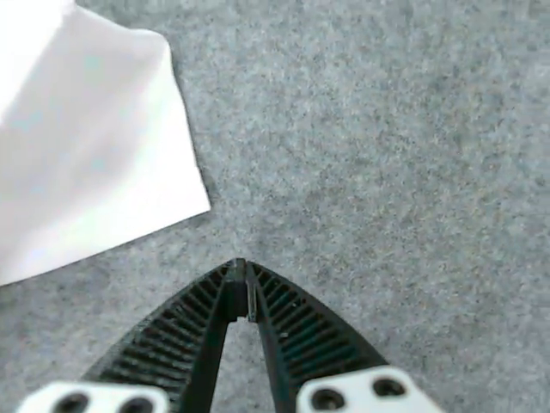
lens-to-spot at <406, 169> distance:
147 mm
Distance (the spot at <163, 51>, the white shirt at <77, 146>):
46 mm
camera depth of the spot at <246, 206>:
144 mm
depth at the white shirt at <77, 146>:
141 mm
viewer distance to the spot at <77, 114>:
140 mm
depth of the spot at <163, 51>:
140 mm
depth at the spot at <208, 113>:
142 mm
